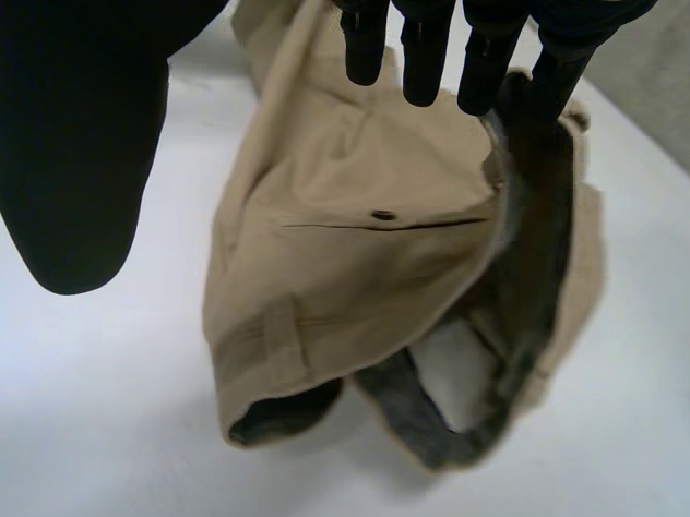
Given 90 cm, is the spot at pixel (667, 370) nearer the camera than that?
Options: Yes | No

Yes

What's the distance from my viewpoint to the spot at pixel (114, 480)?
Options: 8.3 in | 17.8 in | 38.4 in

8.3 in

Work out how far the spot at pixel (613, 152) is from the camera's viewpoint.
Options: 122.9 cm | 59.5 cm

59.5 cm

